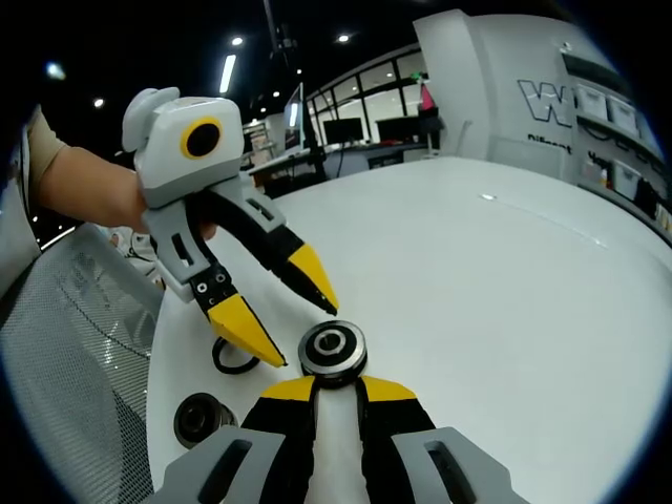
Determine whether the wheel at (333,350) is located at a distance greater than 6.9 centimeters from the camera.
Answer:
yes
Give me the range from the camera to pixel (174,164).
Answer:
8.8 centimeters
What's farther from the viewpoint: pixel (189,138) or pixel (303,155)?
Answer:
pixel (303,155)
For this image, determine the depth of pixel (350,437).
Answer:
9.3 centimeters
